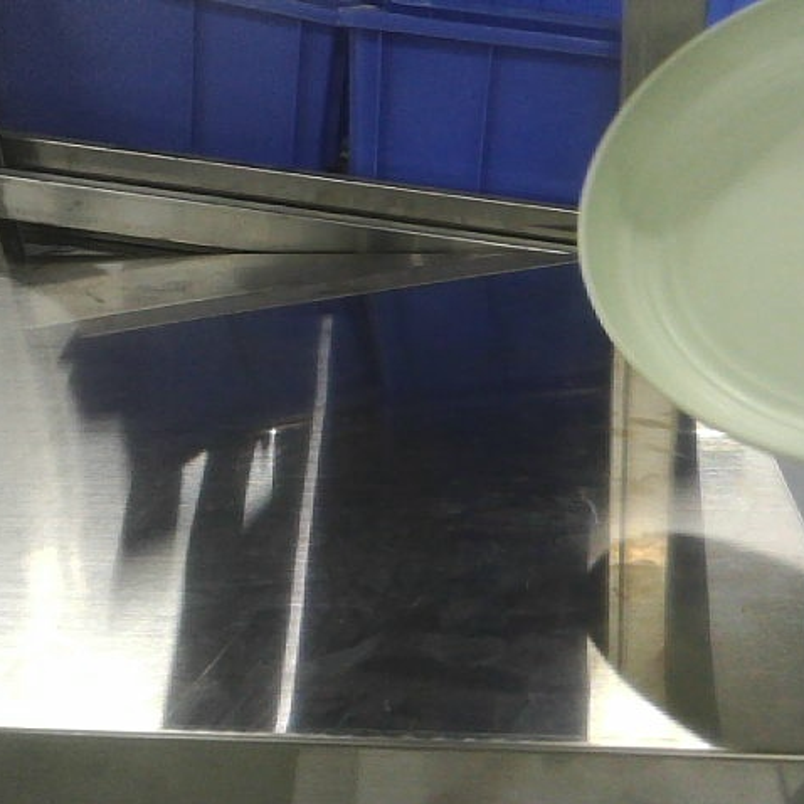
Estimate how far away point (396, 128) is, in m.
0.793
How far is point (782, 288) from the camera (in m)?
0.305
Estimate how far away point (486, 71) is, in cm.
76.5
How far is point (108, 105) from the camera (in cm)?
83.0
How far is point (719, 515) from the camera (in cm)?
34.8
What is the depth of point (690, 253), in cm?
32.8
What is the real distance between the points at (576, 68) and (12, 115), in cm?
56.7
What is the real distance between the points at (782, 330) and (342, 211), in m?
0.575
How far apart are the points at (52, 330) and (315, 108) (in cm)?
34.6
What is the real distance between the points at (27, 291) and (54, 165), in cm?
12.1
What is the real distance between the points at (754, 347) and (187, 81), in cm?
73.6
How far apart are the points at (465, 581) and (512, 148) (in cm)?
56.9
